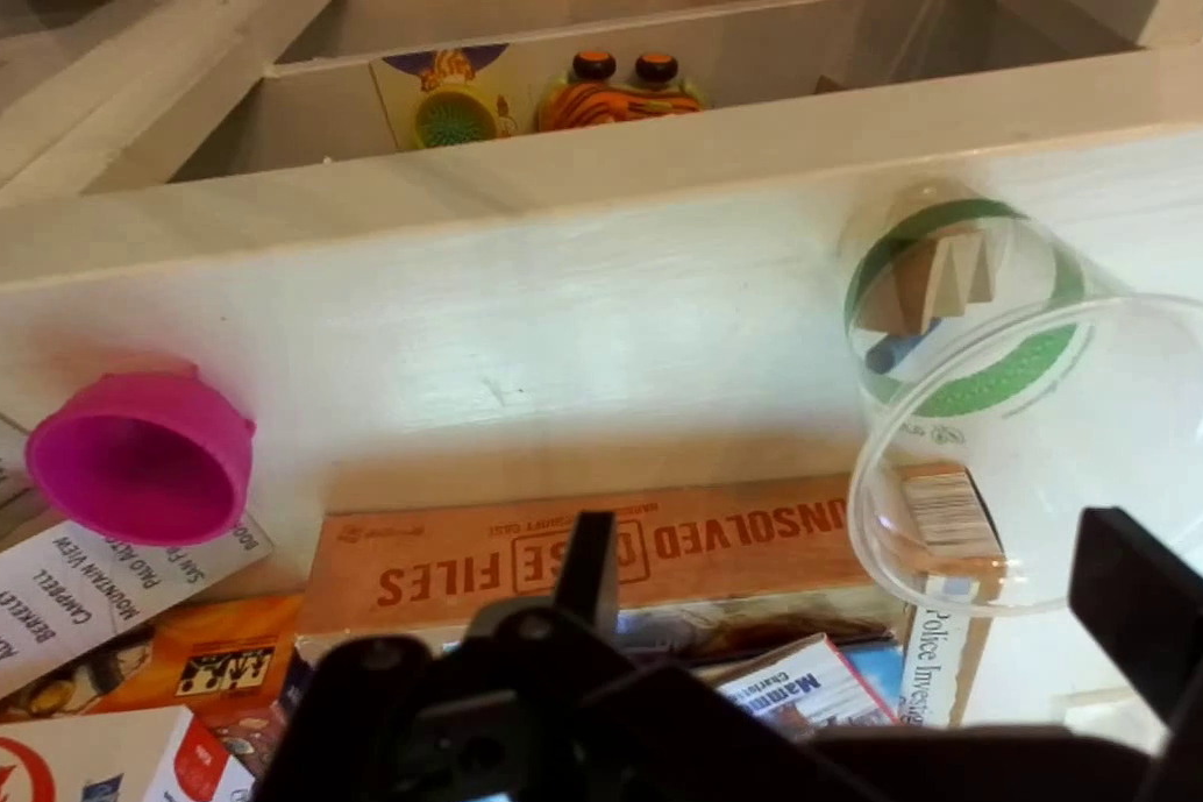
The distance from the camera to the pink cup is 0.286 meters.
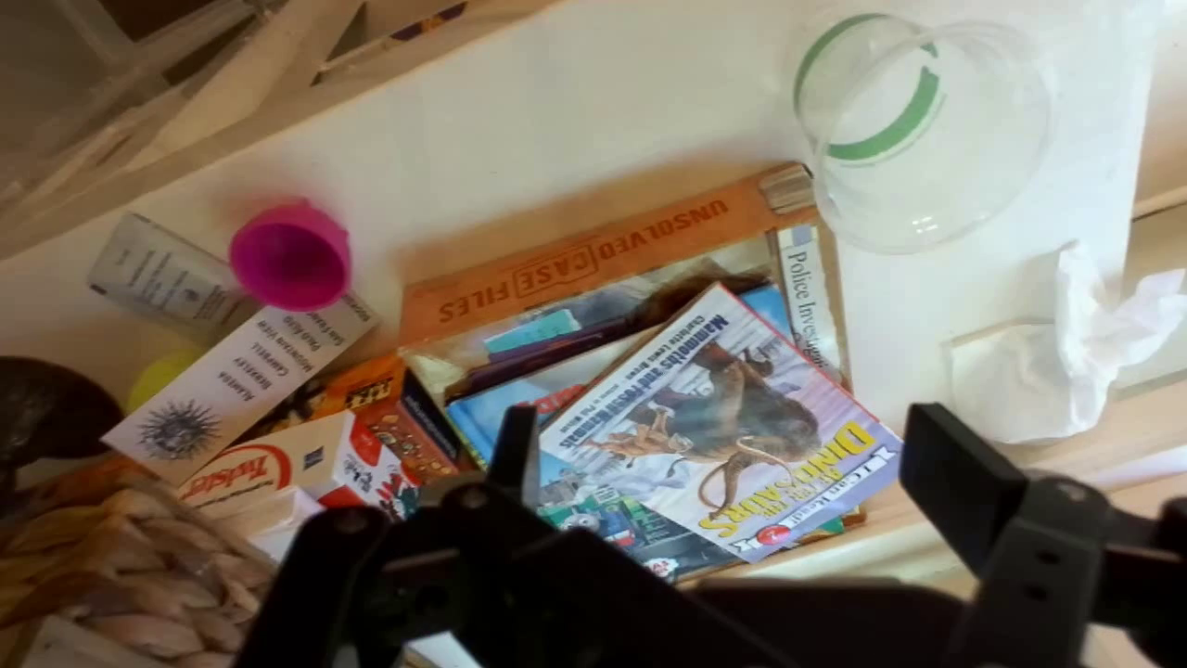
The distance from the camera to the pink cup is 0.384 meters.
